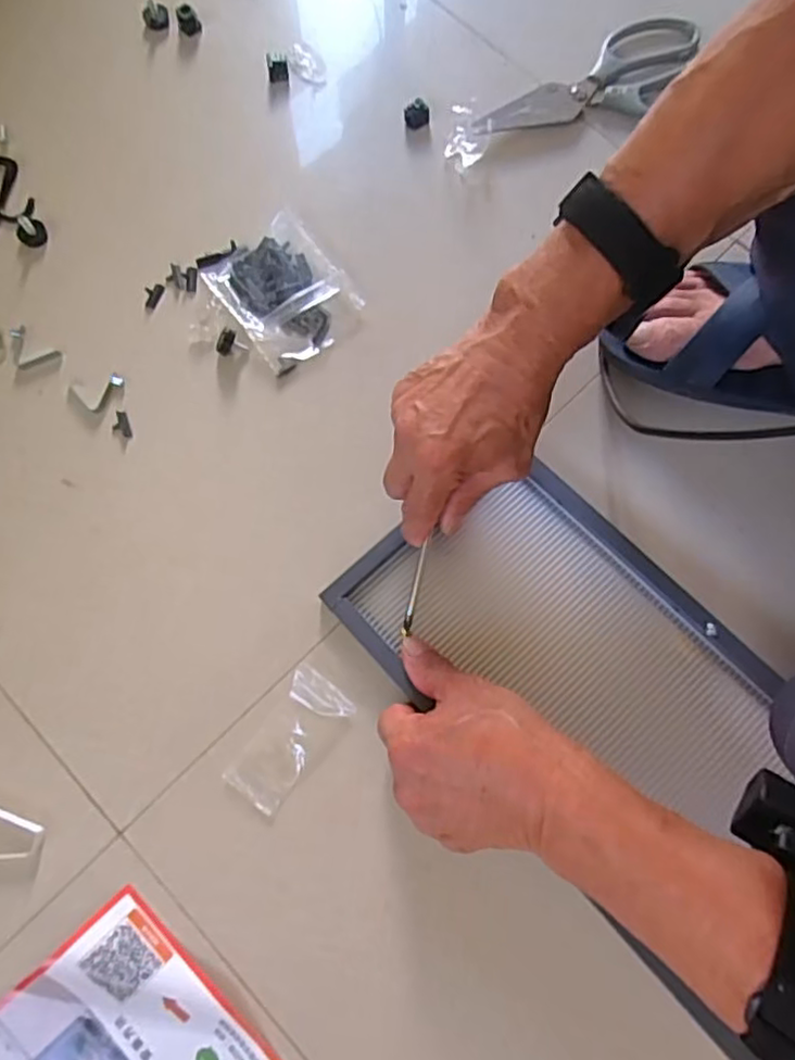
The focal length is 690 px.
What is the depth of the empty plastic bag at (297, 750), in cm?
43.6
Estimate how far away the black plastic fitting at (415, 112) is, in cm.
54.6
